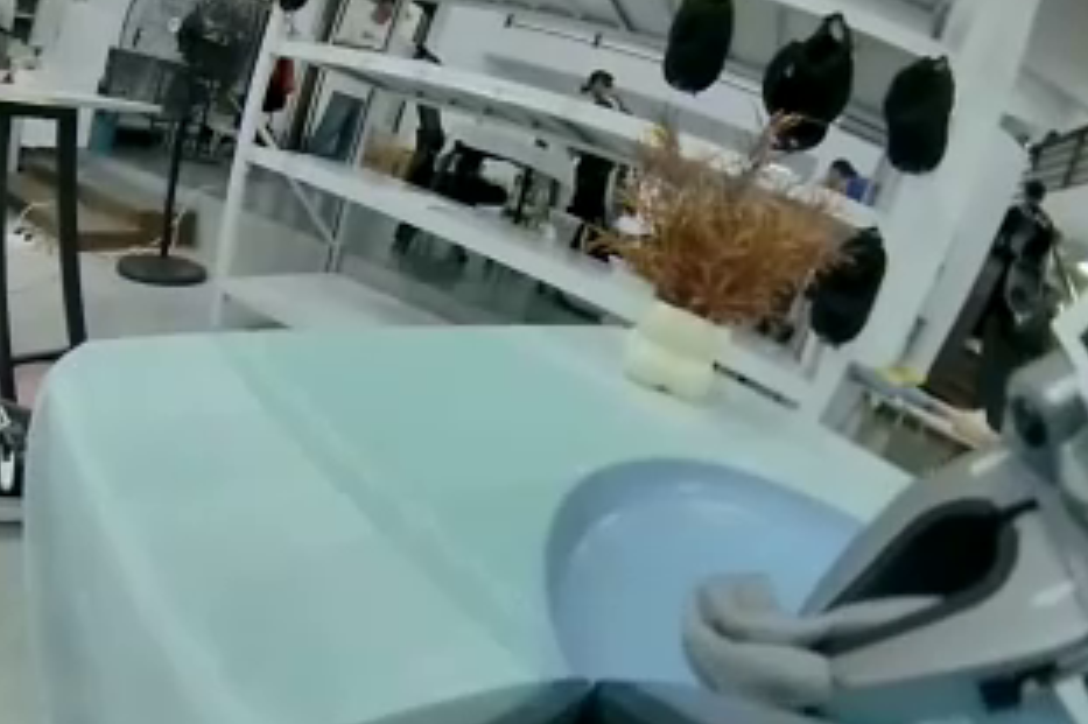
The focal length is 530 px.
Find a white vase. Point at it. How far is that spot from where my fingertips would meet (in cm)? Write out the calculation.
Where the fingertips would meet: at (612, 657), depth: about 11.0 cm
White vase: at (673, 351), depth: about 48.5 cm
Forward = object depth - fingertip depth = 48.5 - 11.0 = 37.5 cm
Right of the fingertips: about 8.3 cm
Down from the fingertips: about -11.3 cm
Distance = sqrt(forward^2 + right^2 + down^2) = sqrt(37.5^2 + 8.3^2 + (-11.3)^2) = 40.0 cm
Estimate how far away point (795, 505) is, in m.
0.282
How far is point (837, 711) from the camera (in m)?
0.150
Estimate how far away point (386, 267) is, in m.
2.437
